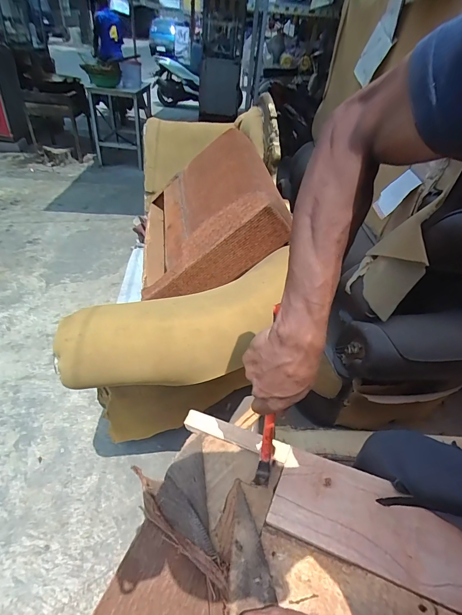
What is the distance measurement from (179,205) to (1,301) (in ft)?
3.266

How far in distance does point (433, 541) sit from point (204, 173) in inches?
54.95

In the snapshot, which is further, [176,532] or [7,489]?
[7,489]

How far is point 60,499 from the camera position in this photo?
1004mm

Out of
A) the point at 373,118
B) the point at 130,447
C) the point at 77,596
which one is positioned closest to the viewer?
the point at 373,118

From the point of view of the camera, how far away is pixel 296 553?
41.7 centimetres

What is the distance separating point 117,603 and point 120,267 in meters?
1.755

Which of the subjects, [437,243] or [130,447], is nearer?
[437,243]

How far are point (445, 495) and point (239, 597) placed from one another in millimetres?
278

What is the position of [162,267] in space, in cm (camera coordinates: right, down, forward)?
(-29.0, -17.0, 137.0)

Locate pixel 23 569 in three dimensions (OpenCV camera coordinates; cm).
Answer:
(-55.7, 70.6, 87.5)

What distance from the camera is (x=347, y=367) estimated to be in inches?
41.66

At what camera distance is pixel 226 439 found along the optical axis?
55.0cm

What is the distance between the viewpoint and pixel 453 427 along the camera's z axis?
128.2 cm

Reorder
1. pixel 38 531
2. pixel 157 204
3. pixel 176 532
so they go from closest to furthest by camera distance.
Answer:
pixel 176 532, pixel 38 531, pixel 157 204

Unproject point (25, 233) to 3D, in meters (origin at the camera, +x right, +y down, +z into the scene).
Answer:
(-1.276, -0.460, 2.021)

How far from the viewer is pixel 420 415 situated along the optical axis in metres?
1.293

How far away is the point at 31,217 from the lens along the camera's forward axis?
2.126m

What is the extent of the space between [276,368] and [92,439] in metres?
1.038

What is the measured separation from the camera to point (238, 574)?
394 mm

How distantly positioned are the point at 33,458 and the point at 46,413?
174 millimetres

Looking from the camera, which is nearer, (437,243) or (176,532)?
(176,532)

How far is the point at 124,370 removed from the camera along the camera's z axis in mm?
653
